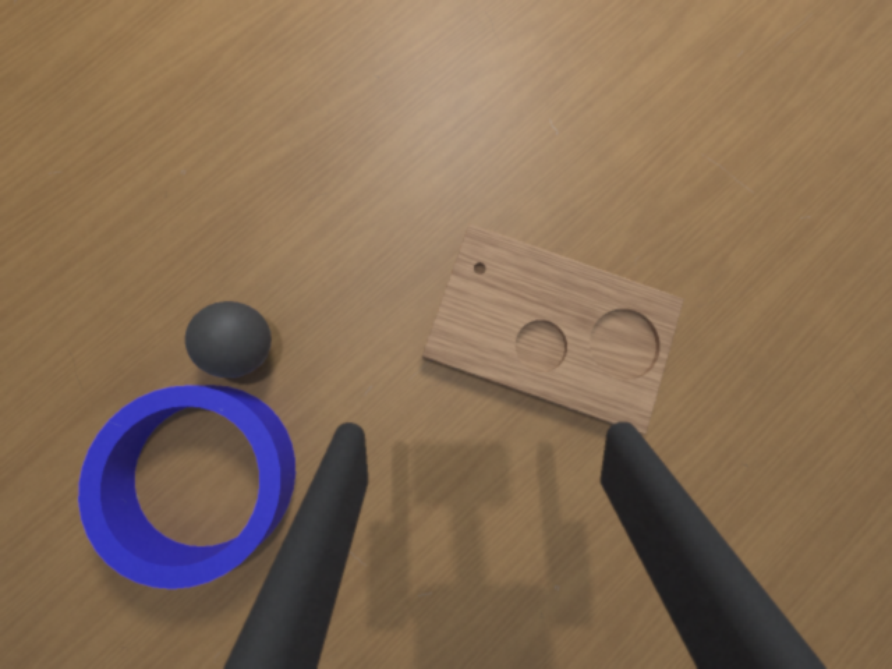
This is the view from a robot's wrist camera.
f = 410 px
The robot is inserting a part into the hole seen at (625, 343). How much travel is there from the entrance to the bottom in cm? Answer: 0.5
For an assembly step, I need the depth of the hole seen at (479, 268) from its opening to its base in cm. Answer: 0.5
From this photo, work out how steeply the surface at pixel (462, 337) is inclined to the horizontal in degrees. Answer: 0
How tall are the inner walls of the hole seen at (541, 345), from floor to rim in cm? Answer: 0.5
